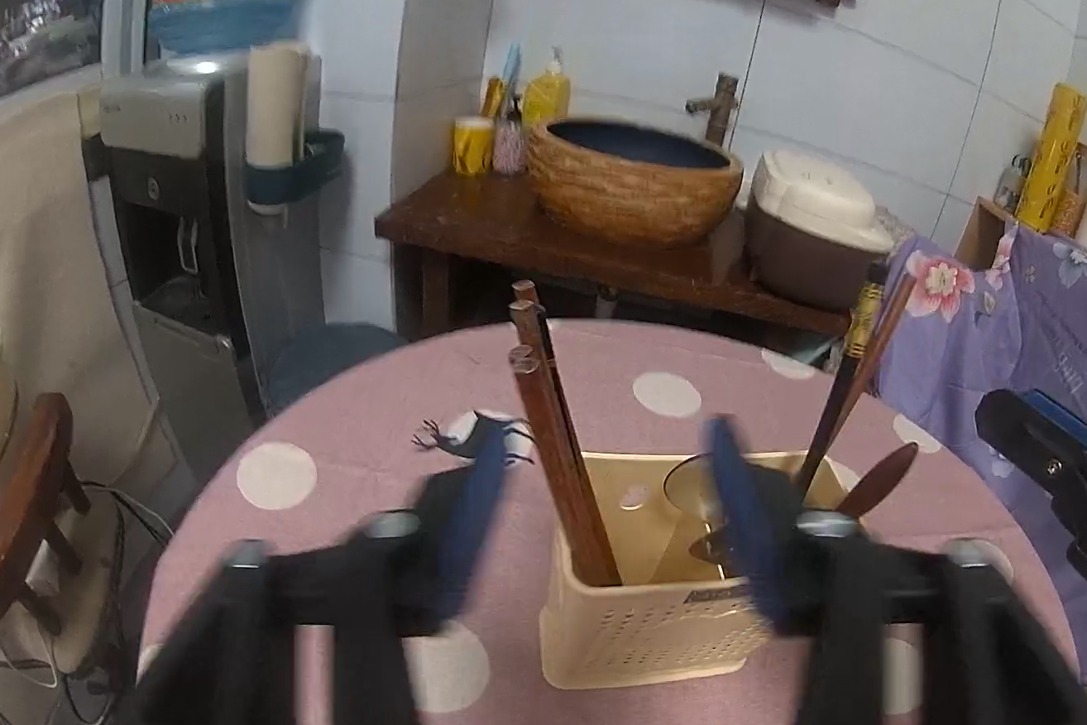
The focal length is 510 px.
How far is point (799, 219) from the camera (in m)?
0.682
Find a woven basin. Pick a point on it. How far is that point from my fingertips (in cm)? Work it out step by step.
Where the fingertips would meet: pixel (607, 430), depth ≈ 13.1 cm
Woven basin: pixel (623, 181), depth ≈ 73.5 cm
Ahead = object depth − fingertip depth = 73.5 − 13.1 = 60.4 cm
Right of the fingertips ≈ 2.2 cm
Down from the fingertips ≈ -20.6 cm
Distance = √(ahead² + right² + down²) = √(60.4² + 2.2² + (-20.6)²) = 63.9 cm
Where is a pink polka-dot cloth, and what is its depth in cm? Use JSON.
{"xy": [659, 405], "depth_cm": 50.0}
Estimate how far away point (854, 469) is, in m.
0.454
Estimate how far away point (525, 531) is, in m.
0.345
